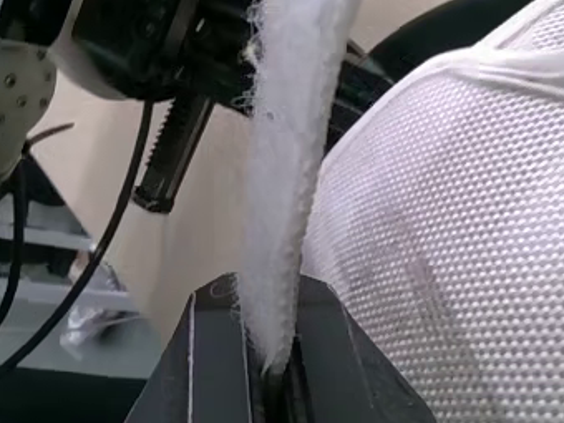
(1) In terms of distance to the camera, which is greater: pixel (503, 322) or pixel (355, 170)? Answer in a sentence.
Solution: For pixel (503, 322) versus pixel (355, 170), the deeper object is pixel (355, 170).
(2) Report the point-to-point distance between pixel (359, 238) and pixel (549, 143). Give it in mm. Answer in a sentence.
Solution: From pixel (359, 238) to pixel (549, 143) it is 37 mm.
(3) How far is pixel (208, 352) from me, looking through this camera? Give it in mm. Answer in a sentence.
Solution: Pixel (208, 352) appears at a camera distance of 69 mm.
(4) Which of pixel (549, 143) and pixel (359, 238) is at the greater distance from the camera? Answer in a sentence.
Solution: From the camera's viewpoint, the farther of pixel (549, 143) and pixel (359, 238) is pixel (359, 238).
